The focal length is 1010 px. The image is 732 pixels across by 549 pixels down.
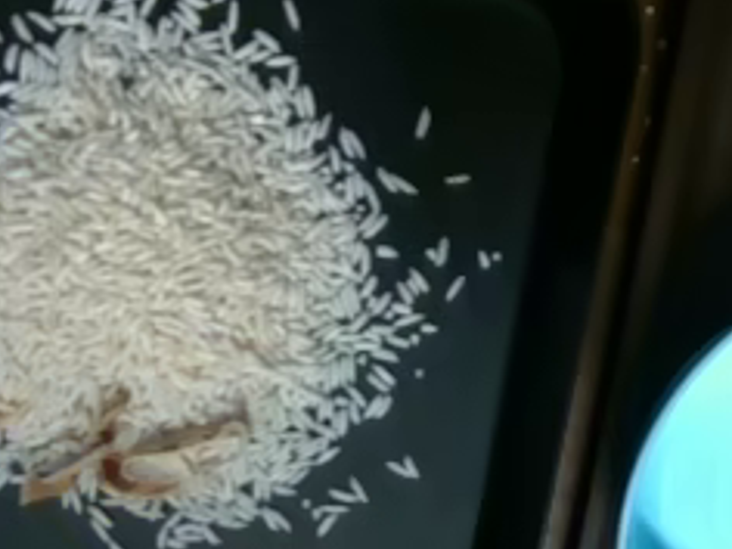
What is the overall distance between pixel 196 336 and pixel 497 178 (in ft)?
0.25

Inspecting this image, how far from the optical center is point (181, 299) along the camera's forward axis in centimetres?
23.7

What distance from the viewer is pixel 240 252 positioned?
237 mm

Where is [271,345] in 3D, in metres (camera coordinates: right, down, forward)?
(-0.021, 0.017, 0.240)

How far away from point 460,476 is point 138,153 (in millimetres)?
102

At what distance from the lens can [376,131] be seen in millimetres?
237

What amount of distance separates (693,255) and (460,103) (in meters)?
0.07

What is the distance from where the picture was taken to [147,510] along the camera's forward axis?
0.25 meters

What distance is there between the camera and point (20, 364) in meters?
0.24

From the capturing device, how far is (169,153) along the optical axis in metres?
0.23

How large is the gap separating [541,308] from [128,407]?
0.319 ft

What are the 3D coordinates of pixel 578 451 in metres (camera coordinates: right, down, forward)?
(0.051, 0.042, 0.237)

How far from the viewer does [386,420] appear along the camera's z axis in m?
0.24

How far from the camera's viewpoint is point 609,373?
0.23 m

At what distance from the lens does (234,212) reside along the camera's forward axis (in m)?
0.24

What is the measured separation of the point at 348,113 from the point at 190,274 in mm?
50

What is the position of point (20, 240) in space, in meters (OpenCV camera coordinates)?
(-0.073, -0.006, 0.238)

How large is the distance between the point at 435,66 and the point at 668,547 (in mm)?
128
